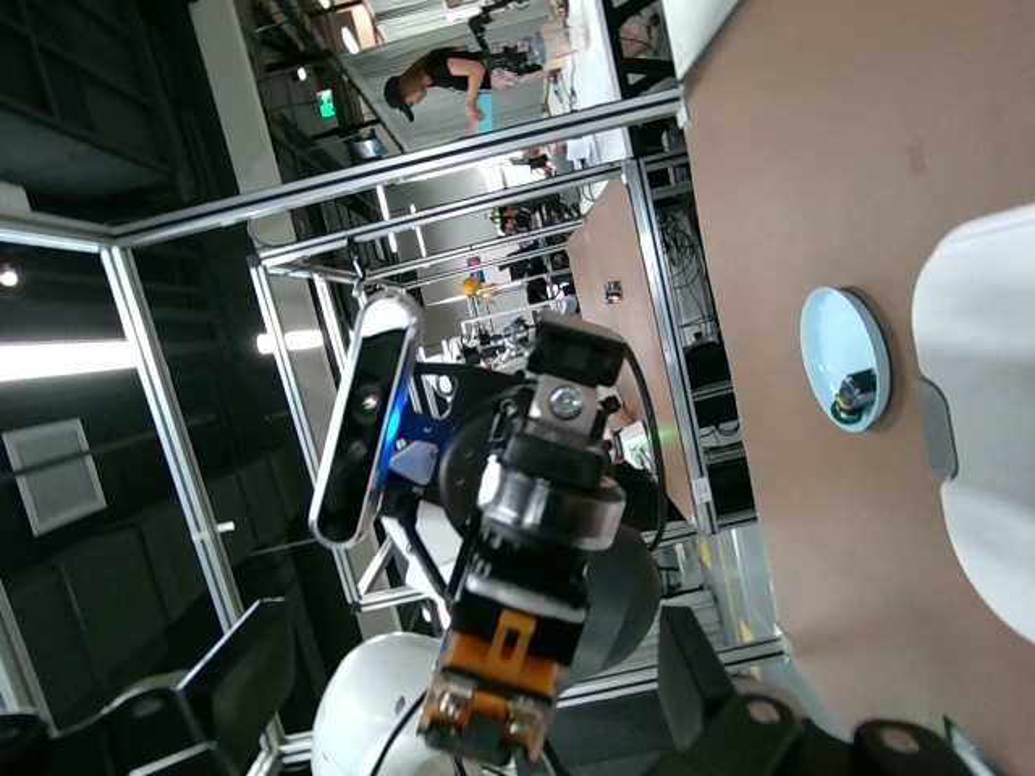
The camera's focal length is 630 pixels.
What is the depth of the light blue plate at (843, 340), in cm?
77.5
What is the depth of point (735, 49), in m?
0.925
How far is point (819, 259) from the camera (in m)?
0.813
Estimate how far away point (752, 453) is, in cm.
127.7
